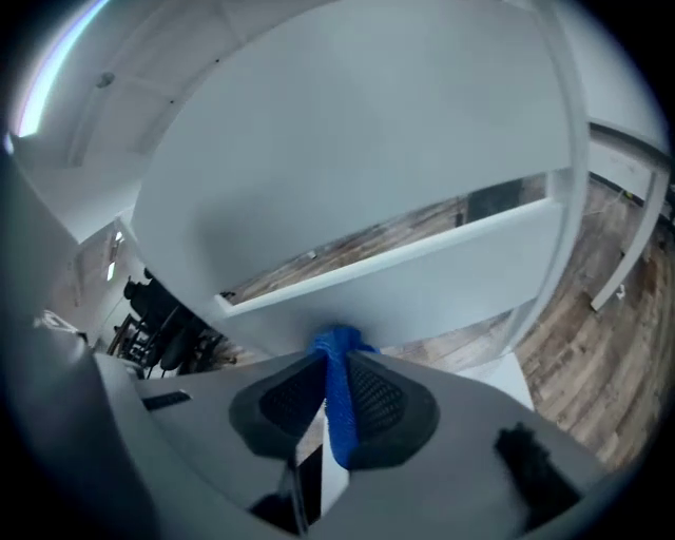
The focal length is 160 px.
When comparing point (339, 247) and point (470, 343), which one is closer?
point (470, 343)

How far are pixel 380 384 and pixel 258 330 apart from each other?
111mm

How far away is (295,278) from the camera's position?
1.560 meters

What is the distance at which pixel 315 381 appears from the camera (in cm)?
9.1

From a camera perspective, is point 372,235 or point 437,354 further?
point 372,235

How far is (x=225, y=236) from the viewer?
72 mm

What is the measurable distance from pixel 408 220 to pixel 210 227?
1513 mm

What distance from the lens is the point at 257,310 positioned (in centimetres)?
11.3

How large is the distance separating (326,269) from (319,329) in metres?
1.309

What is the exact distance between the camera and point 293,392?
7.0 cm

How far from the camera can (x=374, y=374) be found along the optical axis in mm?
74

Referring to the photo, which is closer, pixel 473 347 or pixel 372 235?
pixel 473 347

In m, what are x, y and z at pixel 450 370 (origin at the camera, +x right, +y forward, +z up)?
(0.471, 0.531, -0.425)

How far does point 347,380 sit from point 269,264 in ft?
0.297

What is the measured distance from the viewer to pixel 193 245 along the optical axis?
75mm

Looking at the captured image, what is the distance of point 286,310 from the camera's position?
0.111m

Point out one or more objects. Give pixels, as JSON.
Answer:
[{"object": "cloth", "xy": [341, 406]}]

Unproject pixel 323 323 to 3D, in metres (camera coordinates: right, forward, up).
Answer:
(-0.013, 0.117, -0.040)
